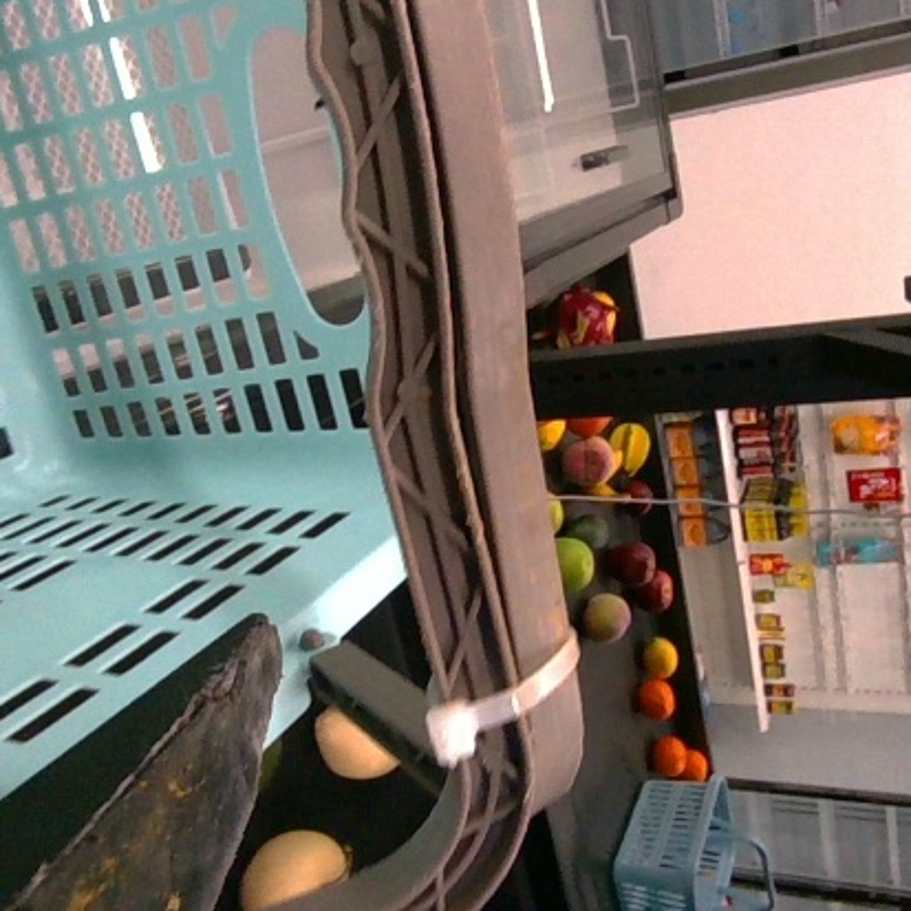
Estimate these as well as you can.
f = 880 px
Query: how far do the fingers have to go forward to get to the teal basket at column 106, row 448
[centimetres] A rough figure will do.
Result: 26 centimetres
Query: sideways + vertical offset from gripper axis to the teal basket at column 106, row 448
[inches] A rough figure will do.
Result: left 8 inches, then down 5 inches
